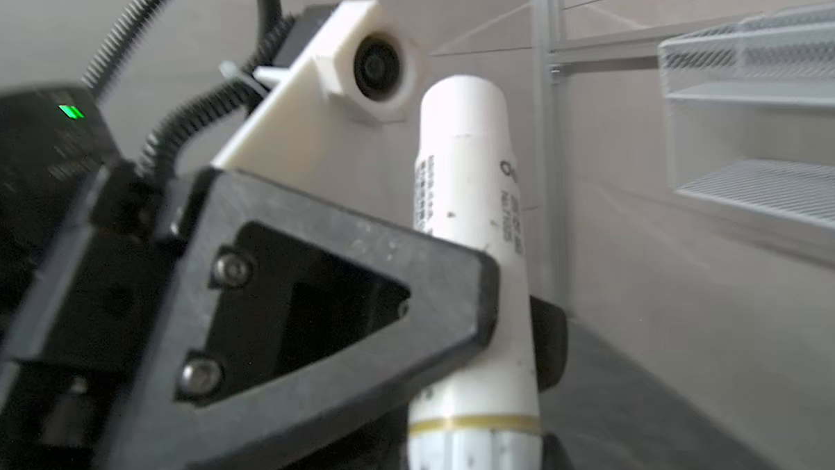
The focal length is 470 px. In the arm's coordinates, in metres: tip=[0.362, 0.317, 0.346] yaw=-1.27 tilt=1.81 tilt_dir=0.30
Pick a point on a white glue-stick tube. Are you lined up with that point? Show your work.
White glue-stick tube: pixel (475, 430)
Spot straight below the gripper: (475, 456)
Error right in the picture ≈ -0.001 m
Error up in the picture ≈ -0.016 m, after correcting for the viewing angle (in raw pixels, the point is above the landing spot)
Picture right, in the arm's axes = (cos(yaw), sin(yaw)) = (cos(-1.27), sin(-1.27)) = (0.296, -0.955)
Picture up, in the arm's axes = (-sin(yaw), cos(yaw)) = (0.955, 0.296)
Move = error right × picture right + error up × picture up = -0.001 × (0.296, -0.955) + (-0.016) × (0.955, 0.296) = (-0.016, -0.004) m
New position = tip + move = (0.362, 0.317) + (-0.016, -0.004) = (0.346, 0.313) m
Length of the move = √((-0.016)² + (-0.004)²) = 0.016 m
Lined up (within 0.02 m)? 0.016 < 0.02, so yes
